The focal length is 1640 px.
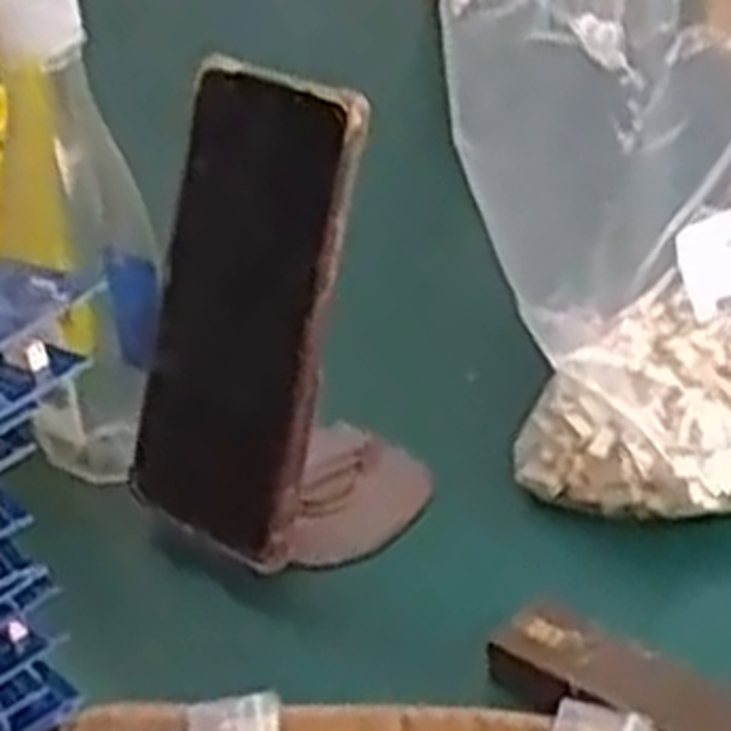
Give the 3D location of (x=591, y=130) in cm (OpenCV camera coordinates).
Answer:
(7.6, -7.8, 56.4)

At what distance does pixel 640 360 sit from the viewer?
61.1cm

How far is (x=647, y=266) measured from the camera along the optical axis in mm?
586

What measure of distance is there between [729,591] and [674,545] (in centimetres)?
2.9

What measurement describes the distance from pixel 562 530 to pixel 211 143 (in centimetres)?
19.6

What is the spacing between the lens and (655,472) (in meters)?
0.596

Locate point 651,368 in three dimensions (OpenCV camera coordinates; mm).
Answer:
(106, 2, 613)

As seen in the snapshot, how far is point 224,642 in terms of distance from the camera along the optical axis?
0.614 meters

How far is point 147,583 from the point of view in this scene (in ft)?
2.105

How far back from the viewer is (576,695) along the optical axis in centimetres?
50.0

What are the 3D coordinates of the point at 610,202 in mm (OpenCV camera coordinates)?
(85, -56, 575)

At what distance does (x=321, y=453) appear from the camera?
0.635 m

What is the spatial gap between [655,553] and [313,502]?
13.2 centimetres

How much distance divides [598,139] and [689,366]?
0.342 feet

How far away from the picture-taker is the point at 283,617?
0.621 metres

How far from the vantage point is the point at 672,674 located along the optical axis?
513 millimetres
